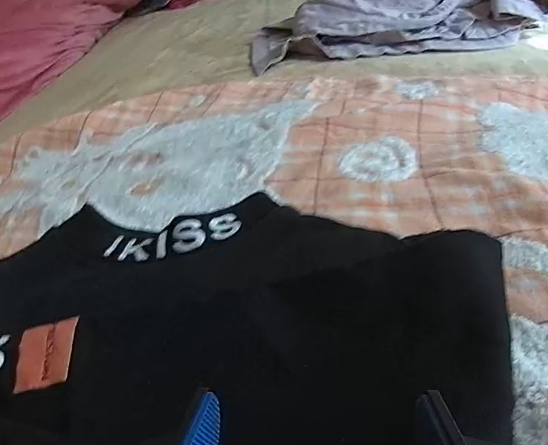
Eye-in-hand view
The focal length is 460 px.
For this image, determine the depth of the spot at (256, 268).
255 mm
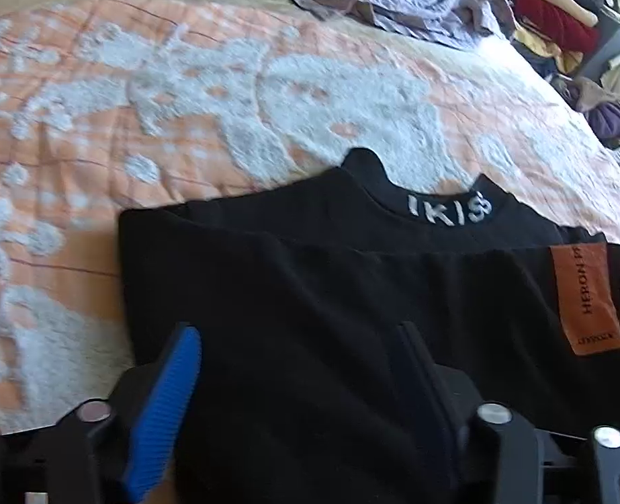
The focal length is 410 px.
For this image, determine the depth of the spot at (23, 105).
231 mm
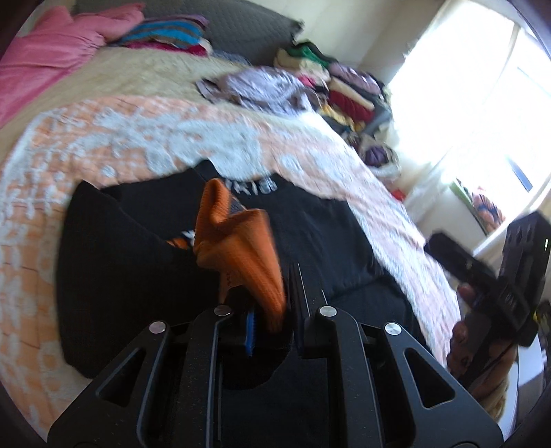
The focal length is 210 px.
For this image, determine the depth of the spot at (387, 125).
1672 mm
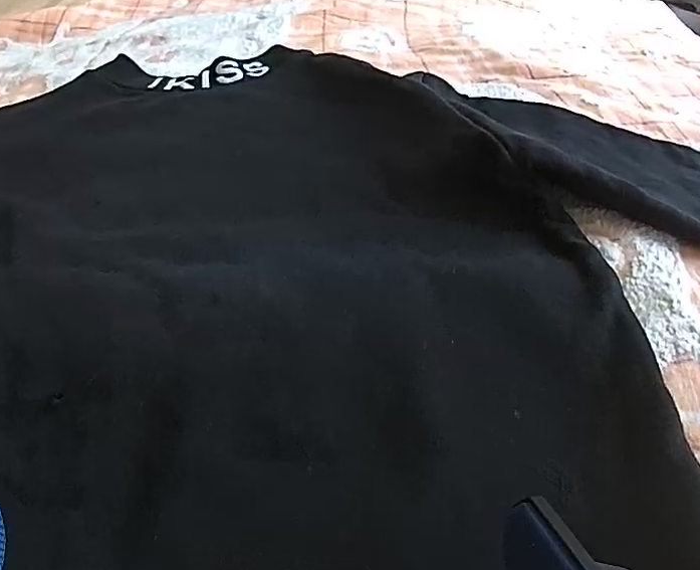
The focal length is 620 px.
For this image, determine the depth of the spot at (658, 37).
592 mm
